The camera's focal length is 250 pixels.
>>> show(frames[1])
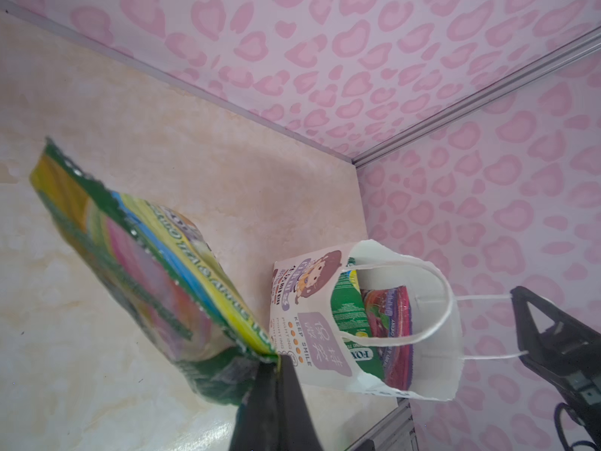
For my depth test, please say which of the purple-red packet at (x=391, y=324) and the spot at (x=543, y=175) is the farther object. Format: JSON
{"result": "spot at (x=543, y=175)"}

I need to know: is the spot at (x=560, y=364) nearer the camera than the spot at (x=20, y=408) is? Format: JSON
{"result": false}

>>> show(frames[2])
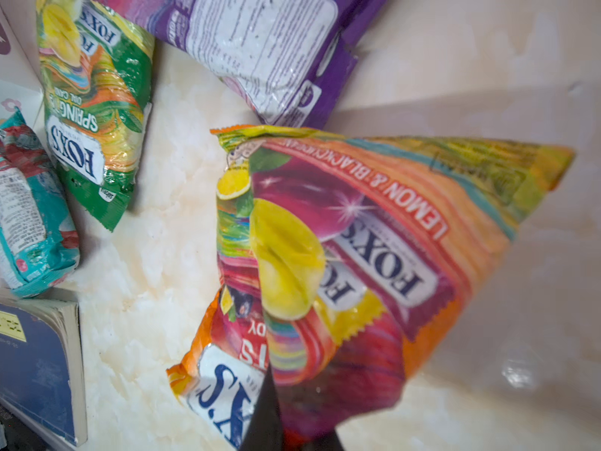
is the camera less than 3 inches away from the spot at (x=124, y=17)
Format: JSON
{"result": false}

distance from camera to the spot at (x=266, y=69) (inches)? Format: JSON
{"result_in": 5}

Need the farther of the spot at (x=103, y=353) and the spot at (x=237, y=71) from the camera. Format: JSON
{"result": "spot at (x=103, y=353)"}

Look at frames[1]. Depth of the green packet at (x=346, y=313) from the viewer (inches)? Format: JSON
{"result_in": 16}

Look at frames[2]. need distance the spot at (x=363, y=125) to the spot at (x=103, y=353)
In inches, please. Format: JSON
{"result_in": 11}

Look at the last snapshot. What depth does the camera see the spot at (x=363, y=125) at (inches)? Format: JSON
{"result_in": 5}

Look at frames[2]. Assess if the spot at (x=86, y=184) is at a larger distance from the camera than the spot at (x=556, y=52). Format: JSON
{"result": true}

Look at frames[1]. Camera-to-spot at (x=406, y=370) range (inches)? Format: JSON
{"result_in": 14}

